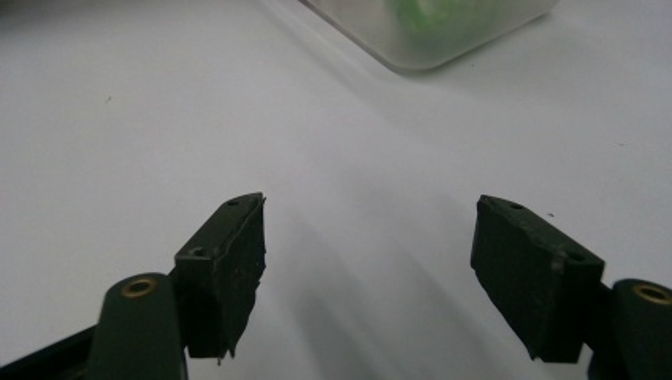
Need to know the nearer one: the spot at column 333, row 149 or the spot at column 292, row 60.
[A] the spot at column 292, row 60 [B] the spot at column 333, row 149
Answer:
[B]
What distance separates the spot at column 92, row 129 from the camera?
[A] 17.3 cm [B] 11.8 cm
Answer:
[A]
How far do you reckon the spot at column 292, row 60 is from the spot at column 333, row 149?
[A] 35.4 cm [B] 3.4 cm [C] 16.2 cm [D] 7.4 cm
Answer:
[D]
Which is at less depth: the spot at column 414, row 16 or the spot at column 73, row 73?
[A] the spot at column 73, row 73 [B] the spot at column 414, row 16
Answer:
[B]
